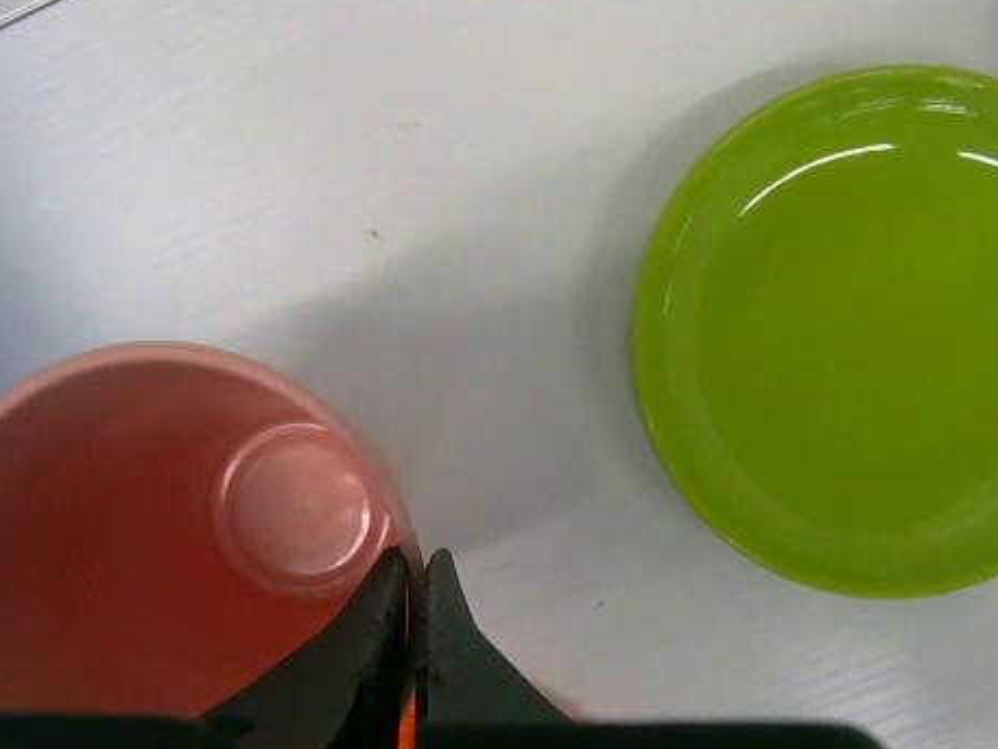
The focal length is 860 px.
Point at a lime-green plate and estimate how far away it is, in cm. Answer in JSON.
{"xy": [894, 306], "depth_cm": 25.1}
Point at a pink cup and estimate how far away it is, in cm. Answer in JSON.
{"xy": [156, 518], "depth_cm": 18.8}
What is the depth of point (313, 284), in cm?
26.0
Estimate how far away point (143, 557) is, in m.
0.185
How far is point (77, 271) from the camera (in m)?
0.262
